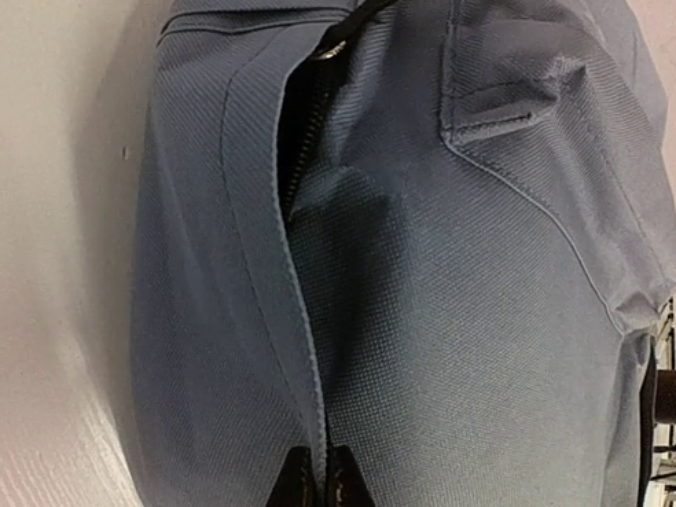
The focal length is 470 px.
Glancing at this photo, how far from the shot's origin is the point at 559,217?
148mm

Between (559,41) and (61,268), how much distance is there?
19.1cm

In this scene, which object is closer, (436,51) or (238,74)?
(238,74)

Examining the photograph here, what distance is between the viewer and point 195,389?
5.24 inches

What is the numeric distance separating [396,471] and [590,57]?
150 mm

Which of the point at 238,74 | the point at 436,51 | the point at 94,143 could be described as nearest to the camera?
the point at 238,74

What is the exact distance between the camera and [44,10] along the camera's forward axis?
140 mm

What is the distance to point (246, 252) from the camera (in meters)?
0.11

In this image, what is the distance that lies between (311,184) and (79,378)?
11.2cm

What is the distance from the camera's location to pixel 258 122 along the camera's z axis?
10.2 cm

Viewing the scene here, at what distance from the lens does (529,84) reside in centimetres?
13.1

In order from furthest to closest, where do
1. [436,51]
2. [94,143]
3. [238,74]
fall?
[94,143] > [436,51] > [238,74]

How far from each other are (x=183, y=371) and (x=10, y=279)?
0.07 m

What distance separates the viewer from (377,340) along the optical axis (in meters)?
0.12

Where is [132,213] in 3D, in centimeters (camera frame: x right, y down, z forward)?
(-7.7, -1.4, 16.4)

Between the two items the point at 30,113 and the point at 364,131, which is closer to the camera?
the point at 364,131

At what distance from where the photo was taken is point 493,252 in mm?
131

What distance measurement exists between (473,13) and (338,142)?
0.235 ft

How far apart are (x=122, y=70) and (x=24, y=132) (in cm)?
4.7

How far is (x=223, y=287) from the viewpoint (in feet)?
0.38

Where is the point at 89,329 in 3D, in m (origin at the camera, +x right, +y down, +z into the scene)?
(-0.089, 0.028, 0.152)

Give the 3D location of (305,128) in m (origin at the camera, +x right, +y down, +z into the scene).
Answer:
(-0.008, -0.031, 0.114)

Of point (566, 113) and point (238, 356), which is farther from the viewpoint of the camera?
point (566, 113)
